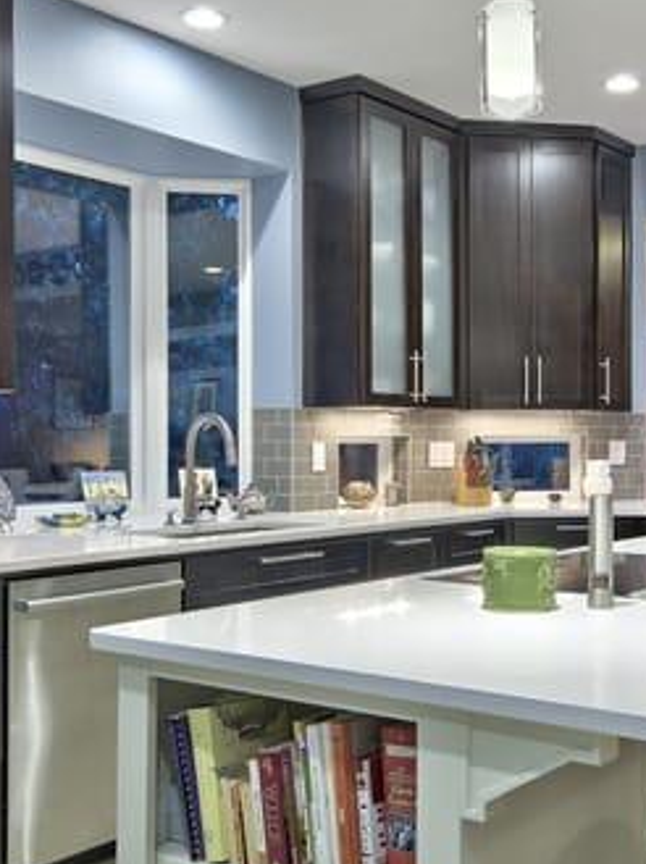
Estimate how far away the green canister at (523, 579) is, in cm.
202.7
